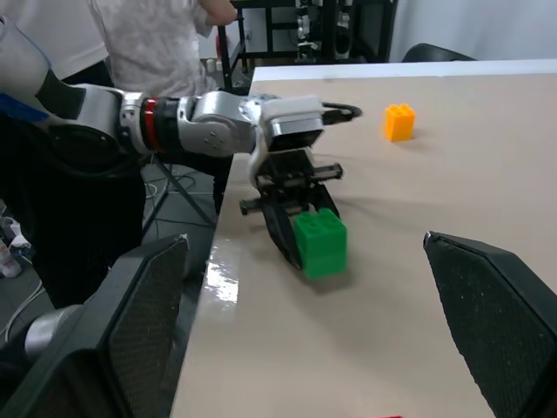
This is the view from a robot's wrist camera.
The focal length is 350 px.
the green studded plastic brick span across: 4 cm
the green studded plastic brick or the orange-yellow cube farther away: the orange-yellow cube
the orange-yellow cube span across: 3 cm
